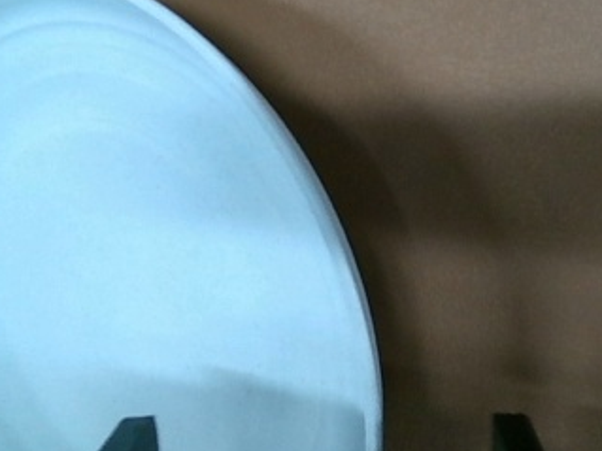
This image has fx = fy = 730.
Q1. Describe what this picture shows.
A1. A pale blue, round-edged plate lies on a plain brown surface with shadows across it, and two dark gripper tips show at the bottom edge.

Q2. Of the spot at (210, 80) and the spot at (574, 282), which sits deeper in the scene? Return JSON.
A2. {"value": "spot at (210, 80)"}

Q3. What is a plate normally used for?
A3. Holding or serving food.

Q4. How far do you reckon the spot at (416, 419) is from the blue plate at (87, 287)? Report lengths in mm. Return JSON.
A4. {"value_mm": 104}

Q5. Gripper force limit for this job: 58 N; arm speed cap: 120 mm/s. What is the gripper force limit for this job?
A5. The gripper force limit is 58 N.

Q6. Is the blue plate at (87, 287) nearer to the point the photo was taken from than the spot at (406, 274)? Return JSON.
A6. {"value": false}

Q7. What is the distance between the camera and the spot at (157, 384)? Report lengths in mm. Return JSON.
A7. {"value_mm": 213}

